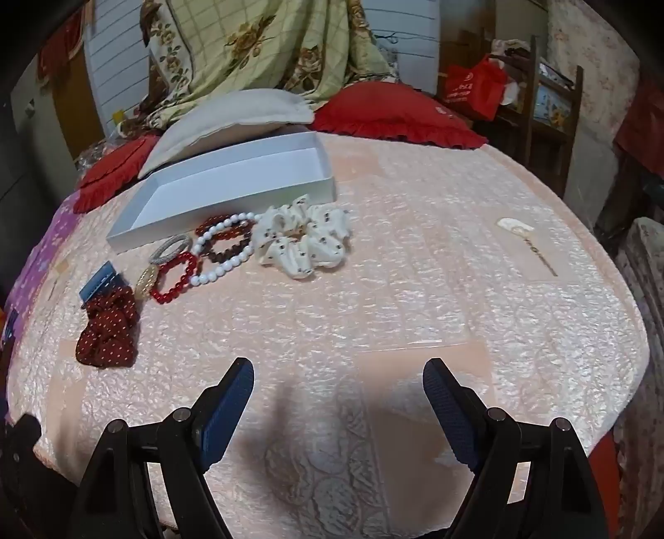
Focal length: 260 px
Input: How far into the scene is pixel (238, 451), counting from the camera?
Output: I'd estimate 13.8 cm.
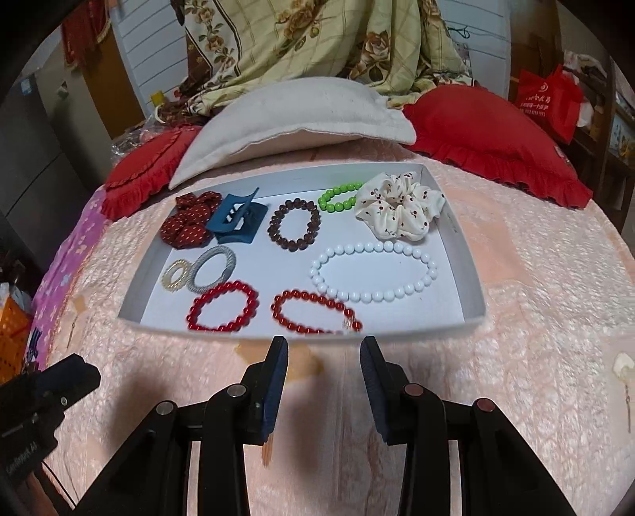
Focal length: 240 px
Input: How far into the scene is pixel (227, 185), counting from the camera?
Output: I'd estimate 29.7 cm.
